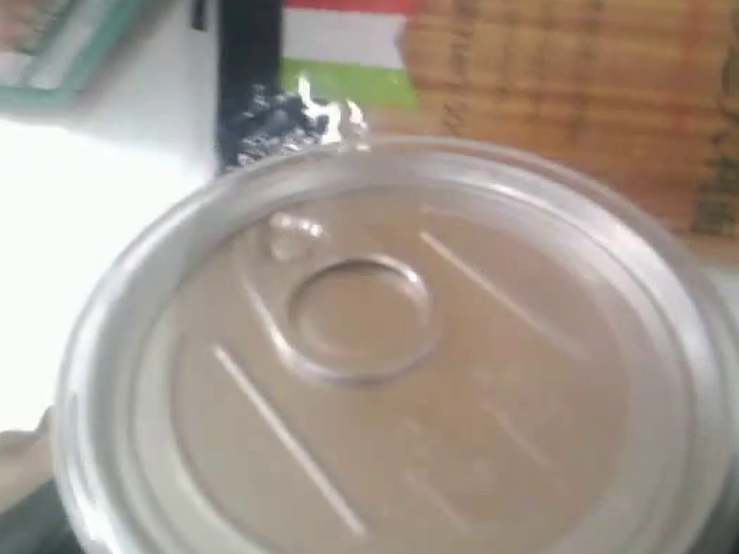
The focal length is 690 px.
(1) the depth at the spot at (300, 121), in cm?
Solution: 17.4cm.
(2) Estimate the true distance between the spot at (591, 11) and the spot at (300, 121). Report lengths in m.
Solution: 0.072m.
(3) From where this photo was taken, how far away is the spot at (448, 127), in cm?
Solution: 16.3cm.
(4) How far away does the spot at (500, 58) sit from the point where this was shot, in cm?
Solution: 15.5cm.
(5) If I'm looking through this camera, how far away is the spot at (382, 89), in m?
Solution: 0.165m.
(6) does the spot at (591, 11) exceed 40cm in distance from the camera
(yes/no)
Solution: No.
